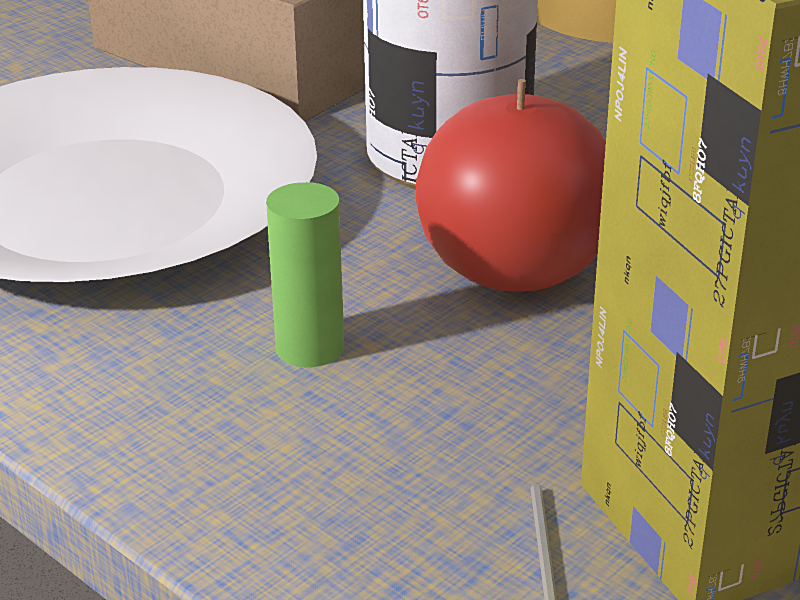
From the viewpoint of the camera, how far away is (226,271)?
1.820 ft

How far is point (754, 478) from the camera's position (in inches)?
15.37

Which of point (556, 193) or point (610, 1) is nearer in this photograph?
point (556, 193)

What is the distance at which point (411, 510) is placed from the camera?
0.448 meters

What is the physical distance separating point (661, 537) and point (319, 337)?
0.454ft

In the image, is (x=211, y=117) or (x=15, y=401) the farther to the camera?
(x=211, y=117)

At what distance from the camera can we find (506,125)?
1.673ft

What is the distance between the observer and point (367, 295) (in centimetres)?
54.1

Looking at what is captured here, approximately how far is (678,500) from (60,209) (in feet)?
0.934

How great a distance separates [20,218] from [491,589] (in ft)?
0.837

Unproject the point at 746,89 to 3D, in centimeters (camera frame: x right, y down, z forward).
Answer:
(7.4, -4.5, 33.0)

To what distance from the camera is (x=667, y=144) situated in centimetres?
36.5

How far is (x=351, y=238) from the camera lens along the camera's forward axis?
573 mm

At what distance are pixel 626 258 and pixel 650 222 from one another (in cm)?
1.8

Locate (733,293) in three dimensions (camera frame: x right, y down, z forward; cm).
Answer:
(7.6, -0.1, 35.4)

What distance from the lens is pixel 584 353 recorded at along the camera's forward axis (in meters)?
0.511

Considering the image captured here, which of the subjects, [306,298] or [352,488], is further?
[306,298]

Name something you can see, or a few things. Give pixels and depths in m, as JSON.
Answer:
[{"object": "cylinder", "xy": [306, 273], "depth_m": 0.486}]
